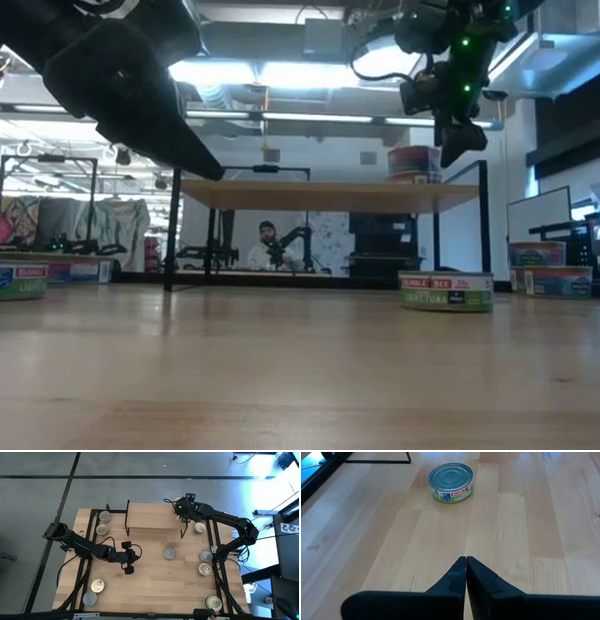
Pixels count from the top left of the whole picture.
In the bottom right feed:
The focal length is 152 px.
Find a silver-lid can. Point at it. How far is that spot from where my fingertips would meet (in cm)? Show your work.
Where the fingertips would meet: pixel (465, 563), depth ≈ 11.0 cm
Silver-lid can: pixel (450, 482), depth ≈ 27.0 cm
Forward = object depth - fingertip depth = 27.0 - 11.0 = 16.0 cm
Right of the fingertips ≈ -1.2 cm
Down from the fingertips ≈ -11.7 cm
Total distance = √(forward² + right² + down²) = √(16.0² + (-1.2)² + (-11.7)²) = 19.9 cm
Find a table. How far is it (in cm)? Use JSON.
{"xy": [525, 522], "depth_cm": 23.9}
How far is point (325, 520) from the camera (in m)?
0.295
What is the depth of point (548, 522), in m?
0.233
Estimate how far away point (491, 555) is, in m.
0.215
